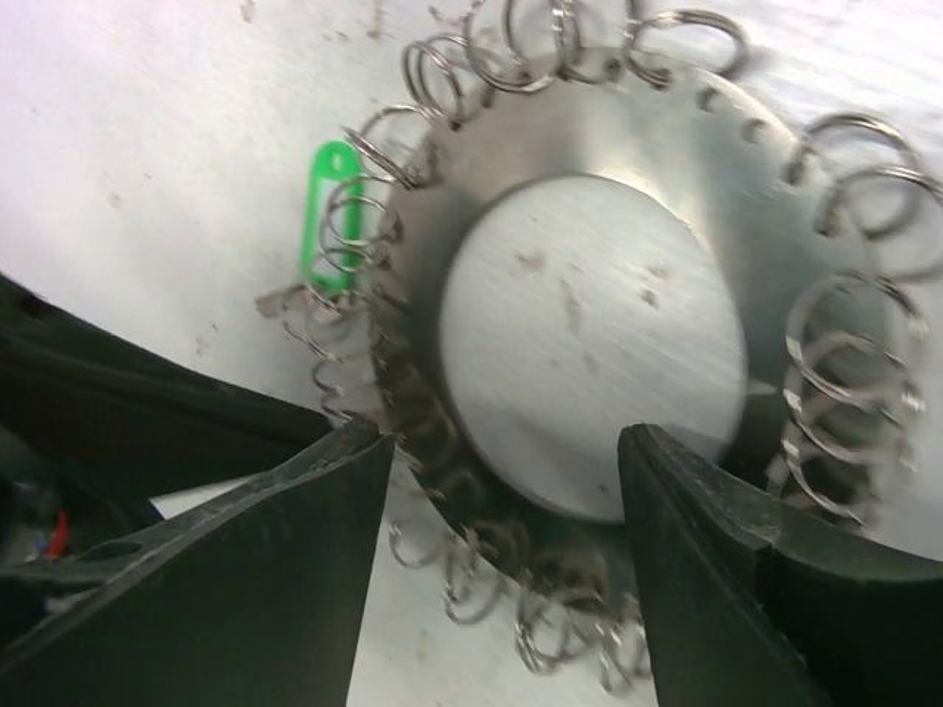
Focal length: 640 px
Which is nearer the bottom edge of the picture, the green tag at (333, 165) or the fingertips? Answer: the fingertips
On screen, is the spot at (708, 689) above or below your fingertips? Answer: below
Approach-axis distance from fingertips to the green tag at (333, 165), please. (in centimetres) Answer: 9.0 cm
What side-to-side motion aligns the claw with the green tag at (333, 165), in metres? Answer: left 0.053 m
